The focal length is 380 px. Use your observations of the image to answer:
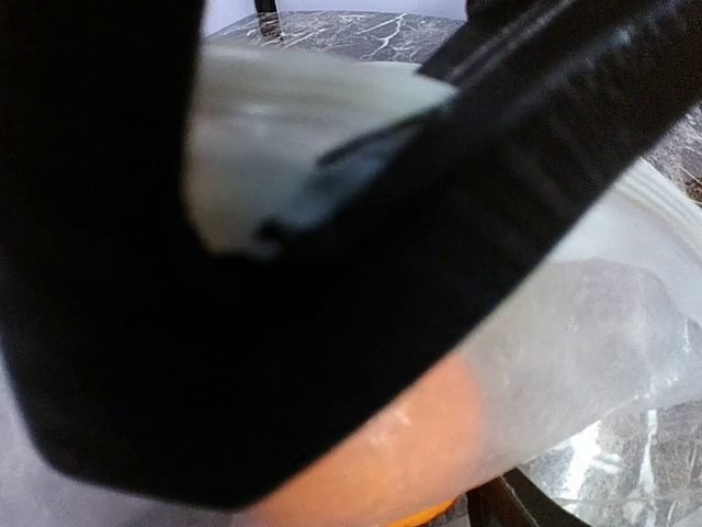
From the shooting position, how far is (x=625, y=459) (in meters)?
0.11

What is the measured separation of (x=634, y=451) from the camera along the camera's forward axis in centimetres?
10.8

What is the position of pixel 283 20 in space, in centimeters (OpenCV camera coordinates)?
(-9.0, -38.0, 49.7)

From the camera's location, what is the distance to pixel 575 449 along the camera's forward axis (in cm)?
11.6

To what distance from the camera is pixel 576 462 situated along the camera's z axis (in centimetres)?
11.3

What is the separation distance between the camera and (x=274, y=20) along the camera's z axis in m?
0.51

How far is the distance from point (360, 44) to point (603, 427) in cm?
42.2

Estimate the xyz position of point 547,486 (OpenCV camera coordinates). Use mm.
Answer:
(78, 84, 110)

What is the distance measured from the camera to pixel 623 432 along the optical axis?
0.377 ft

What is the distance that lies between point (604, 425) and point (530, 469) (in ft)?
0.13

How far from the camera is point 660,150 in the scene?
0.712 feet

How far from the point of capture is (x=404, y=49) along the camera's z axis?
1.179ft

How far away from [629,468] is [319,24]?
1.855 feet

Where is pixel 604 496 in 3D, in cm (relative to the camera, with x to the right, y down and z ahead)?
(10.2, 9.0, 10.1)

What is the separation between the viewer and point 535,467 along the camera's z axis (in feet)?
0.38

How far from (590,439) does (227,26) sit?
0.70 metres
